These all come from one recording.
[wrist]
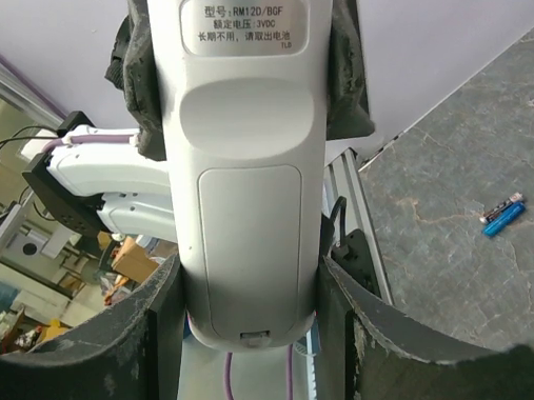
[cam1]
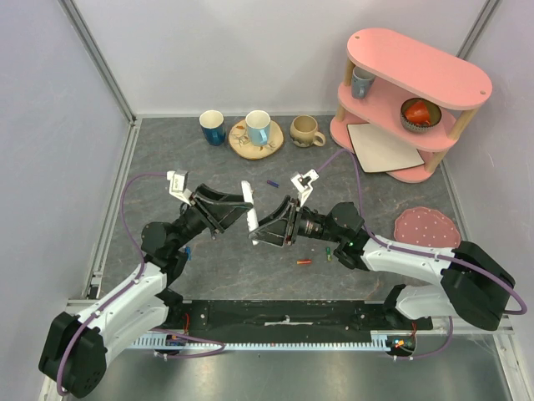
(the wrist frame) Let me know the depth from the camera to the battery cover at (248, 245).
0.116 metres
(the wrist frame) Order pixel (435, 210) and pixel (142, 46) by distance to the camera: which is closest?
pixel (142, 46)
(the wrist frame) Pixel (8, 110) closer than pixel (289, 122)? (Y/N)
N
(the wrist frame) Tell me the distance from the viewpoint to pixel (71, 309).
3.873 metres
